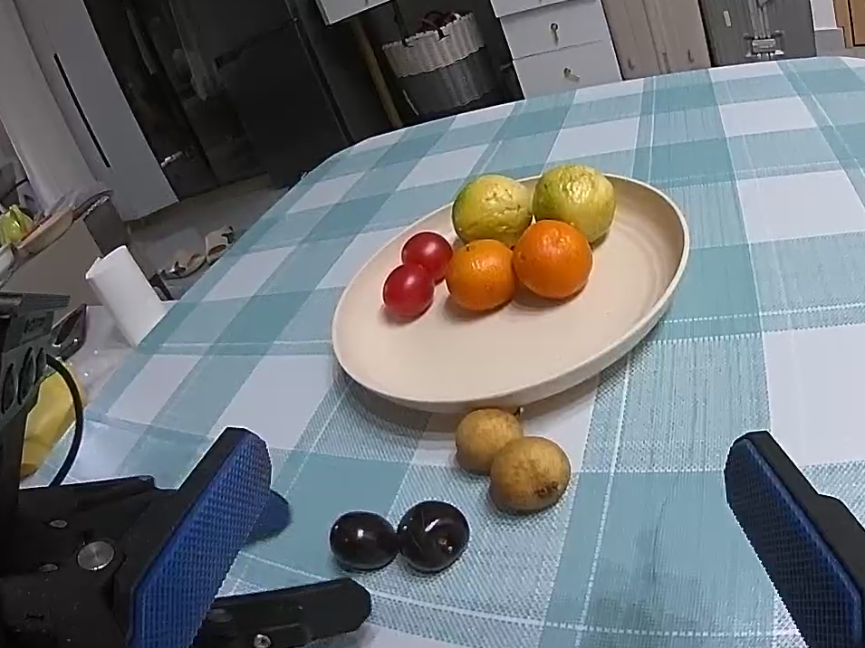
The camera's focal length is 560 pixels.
**Question:** Keeping the red tomato at pixel [408, 284] where it is, which way must the orange at pixel [550, 256] be moved to reach it, right or left?
**Answer:** Left

**Question:** As seen in the frame, should the orange at pixel [550, 256] be carried up or down to reach the plate at pixel [444, 362]?
**Answer:** Down

**Question:** Is the width of the orange at pixel [550, 256] larger than 1.9cm?
**Answer:** Yes

